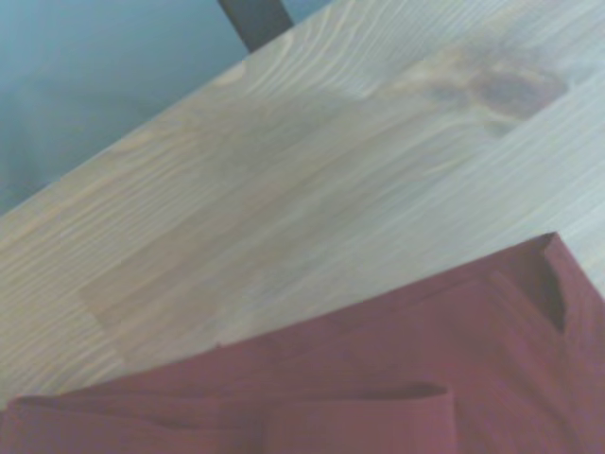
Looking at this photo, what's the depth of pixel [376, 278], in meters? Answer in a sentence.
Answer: The estimated depth of pixel [376, 278] from the camera is 0.217 m.
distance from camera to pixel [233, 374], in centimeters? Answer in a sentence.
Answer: Pixel [233, 374] appears at a camera distance of 21.2 cm.
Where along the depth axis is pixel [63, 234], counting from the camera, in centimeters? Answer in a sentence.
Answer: In this image, the depth of pixel [63, 234] is roughly 22.7 cm.
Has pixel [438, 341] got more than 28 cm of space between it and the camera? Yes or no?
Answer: No
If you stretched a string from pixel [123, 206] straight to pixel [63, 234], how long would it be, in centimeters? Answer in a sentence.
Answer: A straight line from pixel [123, 206] to pixel [63, 234] would be 2.5 cm long.
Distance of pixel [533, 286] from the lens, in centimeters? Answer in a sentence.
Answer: From the lens, pixel [533, 286] is about 21.3 cm away.
